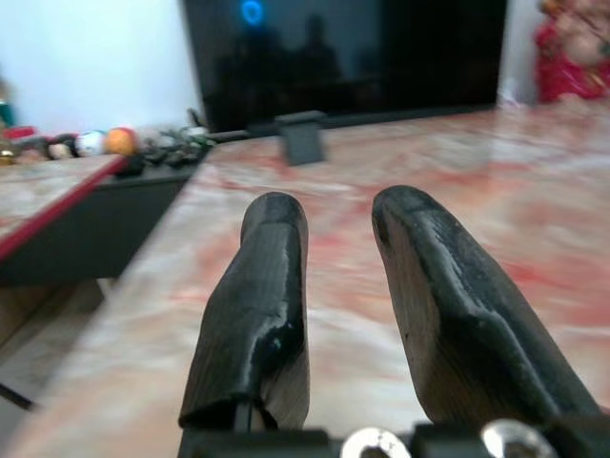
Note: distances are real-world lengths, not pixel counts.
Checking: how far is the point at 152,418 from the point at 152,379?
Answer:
29 mm
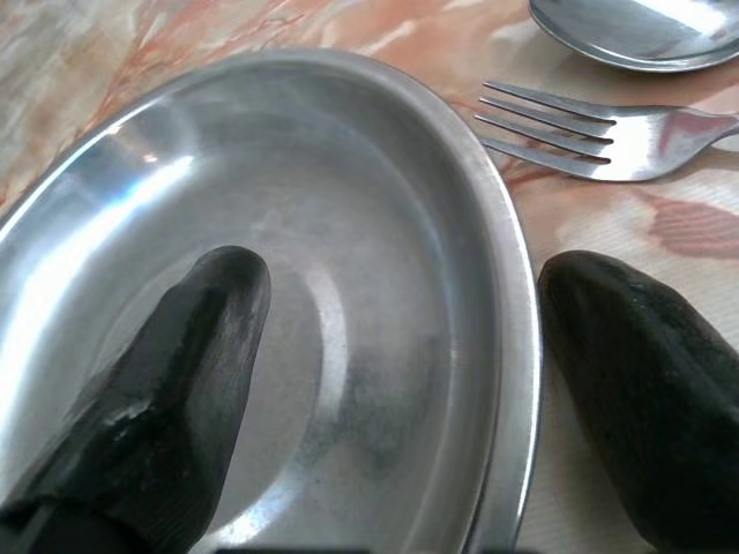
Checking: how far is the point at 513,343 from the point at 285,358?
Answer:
72 mm
